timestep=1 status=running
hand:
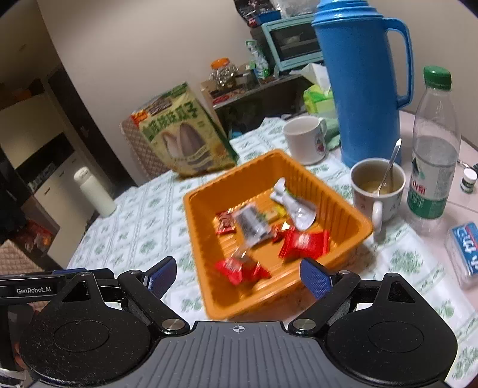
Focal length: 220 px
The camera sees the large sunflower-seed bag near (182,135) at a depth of 51.0 centimetres.
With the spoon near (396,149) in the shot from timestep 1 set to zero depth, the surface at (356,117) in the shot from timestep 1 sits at 4.9 centimetres.
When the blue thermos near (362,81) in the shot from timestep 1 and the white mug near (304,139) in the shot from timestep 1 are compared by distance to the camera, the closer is the blue thermos.
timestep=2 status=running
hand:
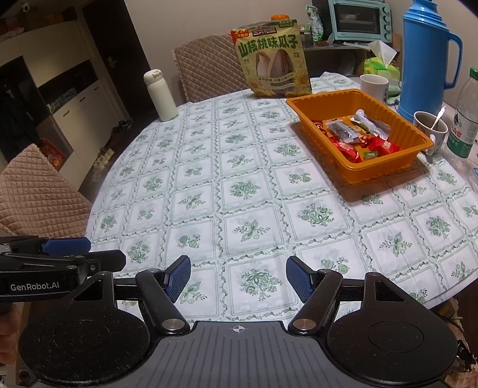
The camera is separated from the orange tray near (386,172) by 33.1 centimetres.
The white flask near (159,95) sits 63.4 centimetres from the camera.
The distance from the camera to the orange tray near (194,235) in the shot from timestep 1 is 33.0 centimetres.
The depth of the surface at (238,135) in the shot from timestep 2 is 52.2 centimetres.
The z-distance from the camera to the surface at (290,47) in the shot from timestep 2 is 48.0 centimetres.
